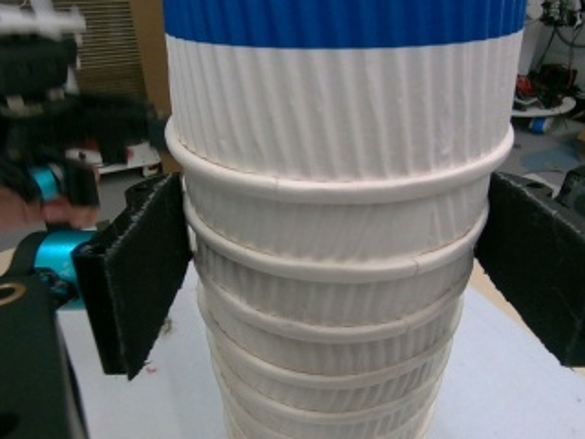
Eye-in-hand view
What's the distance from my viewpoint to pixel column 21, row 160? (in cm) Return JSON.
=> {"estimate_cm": 21.3}
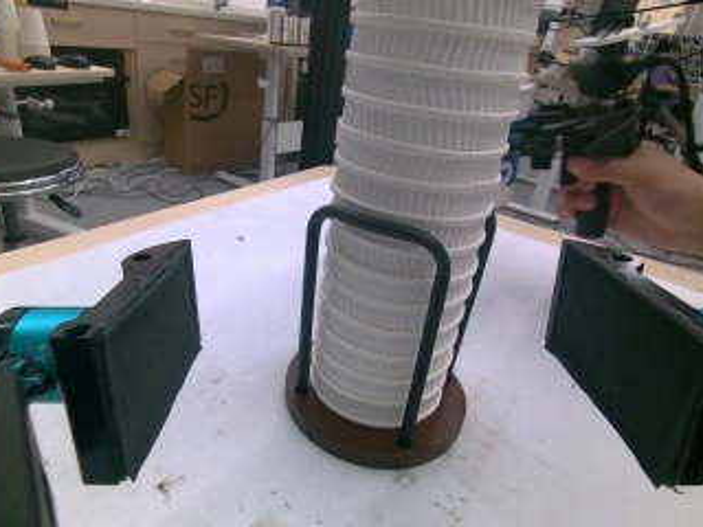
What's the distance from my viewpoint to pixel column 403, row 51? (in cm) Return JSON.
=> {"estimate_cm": 18.0}
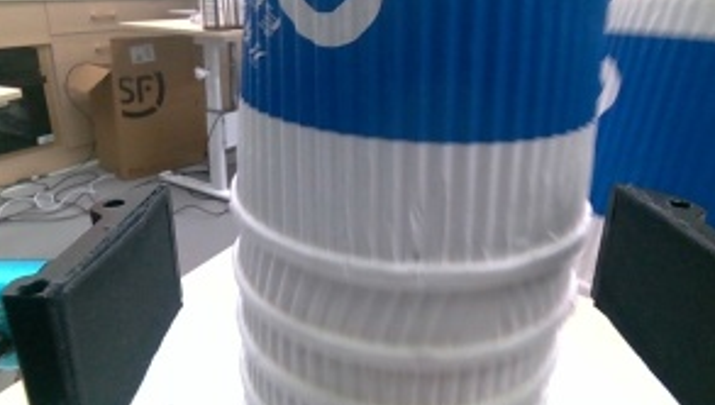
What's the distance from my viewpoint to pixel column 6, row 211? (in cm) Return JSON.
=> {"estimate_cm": 212.2}
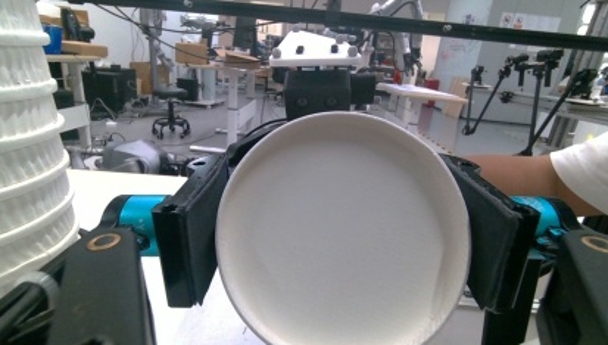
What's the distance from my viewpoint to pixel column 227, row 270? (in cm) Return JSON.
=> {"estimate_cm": 8.0}
